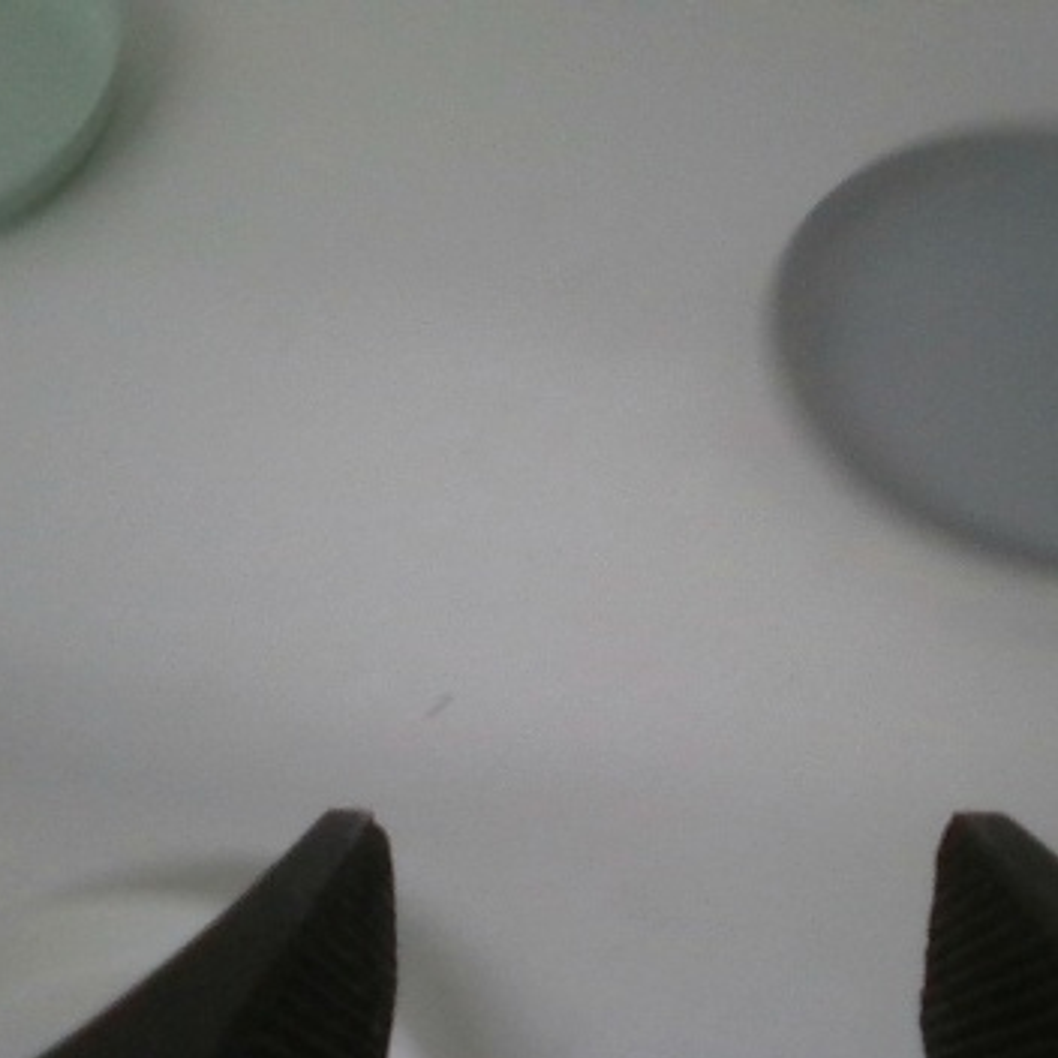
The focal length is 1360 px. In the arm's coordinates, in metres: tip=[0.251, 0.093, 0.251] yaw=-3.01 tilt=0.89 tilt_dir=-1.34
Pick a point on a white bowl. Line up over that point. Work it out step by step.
White bowl: at (82, 978)
Spot straight below the gripper: below the image
Error right in the image ≈ -0.174 m
Error up in the image ≈ 0.050 m
Image right, in the arm's axes = (cos(yaw), sin(yaw)) = (cos(-3.01), sin(-3.01)) = (-0.991, -0.131)
Image up, in the arm's axes = (-sin(yaw), cos(yaw)) = (0.131, -0.991)
Move = error right · image right + error up · image up = -0.174 · (-0.991, -0.131) + 0.050 · (0.131, -0.991) = (0.179, -0.027) m
New position = tip + move = (0.251, 0.093) + (0.179, -0.027) = (0.430, 0.066) m
Length of the move = √(0.179² + (-0.027)²) = 0.181 m
Already lined up (within 0.02 m)? 0.181 ≥ 0.02, so no
